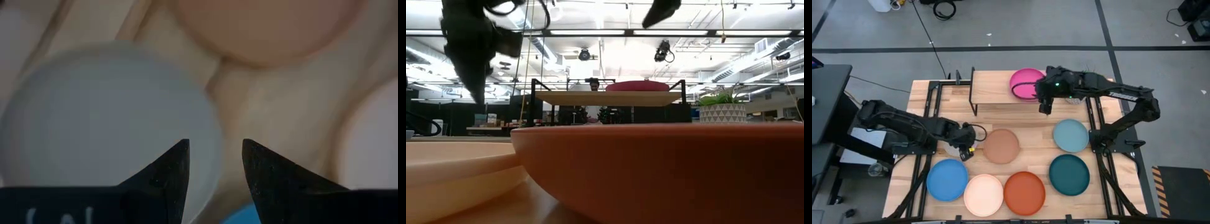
What's the distance between the spot at x=257, y=12 and the grey plate @ x=105, y=118?
A) 11.8 inches
B) 3.7 inches
C) 6.6 inches
D) 20.9 inches
C)
Estimate how far from the lens the grey plate @ x=105, y=118 is.
A) 7.1 inches
B) 3.8 inches
A)
Is the distance from the camera to the spot at x=216, y=176 smaller than the distance from the camera to the spot at x=136, y=34?
A) Yes
B) No
B)
